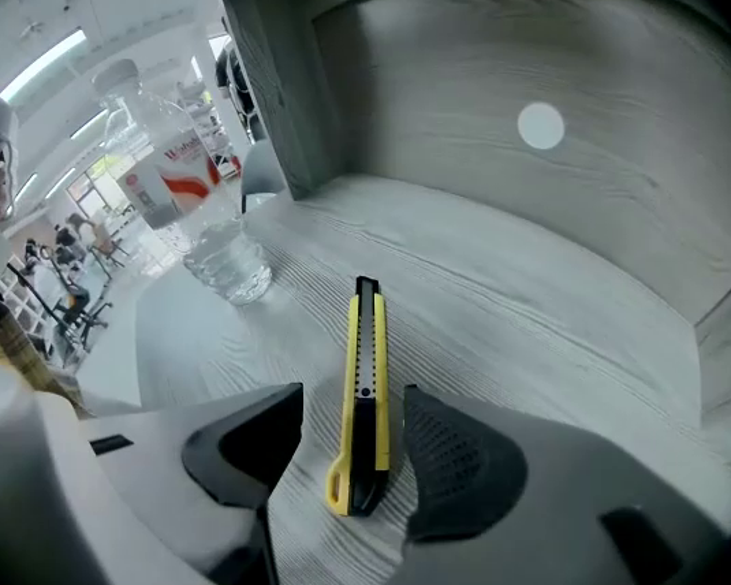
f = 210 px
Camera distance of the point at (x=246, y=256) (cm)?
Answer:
Approximately 16.8cm.
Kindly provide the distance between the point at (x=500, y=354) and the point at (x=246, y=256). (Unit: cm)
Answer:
Approximately 22.2cm.
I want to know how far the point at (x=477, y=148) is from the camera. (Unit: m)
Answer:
Approximately 0.207m.
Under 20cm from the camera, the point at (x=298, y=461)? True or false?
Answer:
True.
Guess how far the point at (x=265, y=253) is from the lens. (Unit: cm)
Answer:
Approximately 24.1cm.
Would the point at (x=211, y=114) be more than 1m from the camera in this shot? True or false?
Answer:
True.
